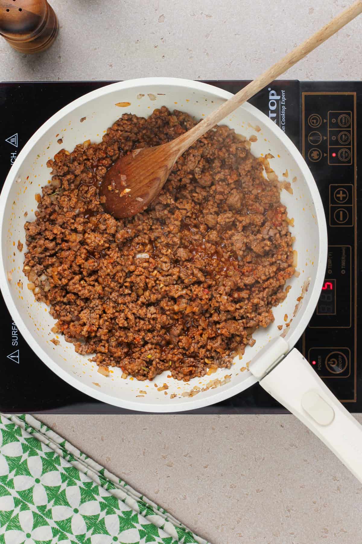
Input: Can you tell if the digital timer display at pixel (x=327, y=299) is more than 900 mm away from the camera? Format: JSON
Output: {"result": false}
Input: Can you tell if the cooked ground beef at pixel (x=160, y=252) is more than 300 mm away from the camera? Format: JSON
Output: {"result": true}
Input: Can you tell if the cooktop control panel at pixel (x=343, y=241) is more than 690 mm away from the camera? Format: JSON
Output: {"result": false}
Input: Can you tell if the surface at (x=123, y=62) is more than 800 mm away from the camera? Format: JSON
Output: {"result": false}
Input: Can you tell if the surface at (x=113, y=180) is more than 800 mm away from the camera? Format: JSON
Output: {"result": false}
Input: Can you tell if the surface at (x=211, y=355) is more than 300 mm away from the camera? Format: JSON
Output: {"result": true}
